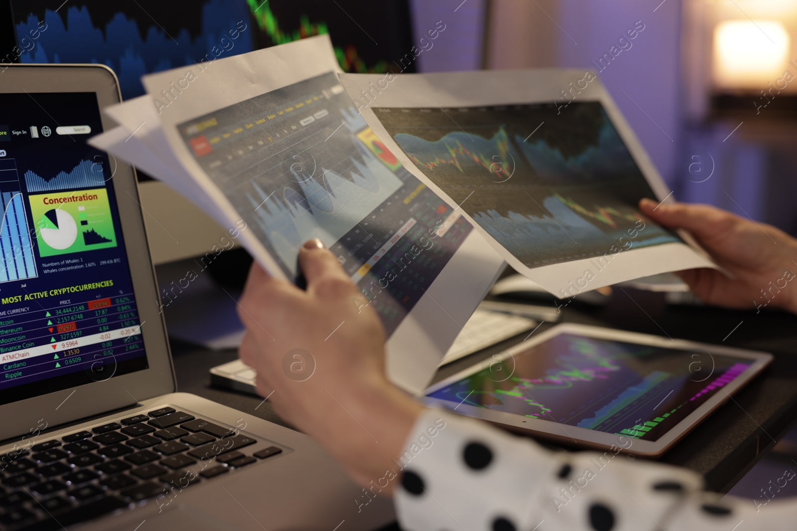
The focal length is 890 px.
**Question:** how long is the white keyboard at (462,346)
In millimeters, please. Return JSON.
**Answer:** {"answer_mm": 272}

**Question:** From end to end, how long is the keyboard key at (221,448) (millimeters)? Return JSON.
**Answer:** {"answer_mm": 40}

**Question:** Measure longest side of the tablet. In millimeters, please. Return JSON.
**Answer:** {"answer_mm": 246}

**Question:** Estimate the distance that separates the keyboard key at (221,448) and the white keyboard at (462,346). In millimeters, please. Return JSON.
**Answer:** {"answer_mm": 245}

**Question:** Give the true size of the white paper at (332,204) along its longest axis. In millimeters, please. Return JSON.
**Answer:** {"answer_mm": 245}

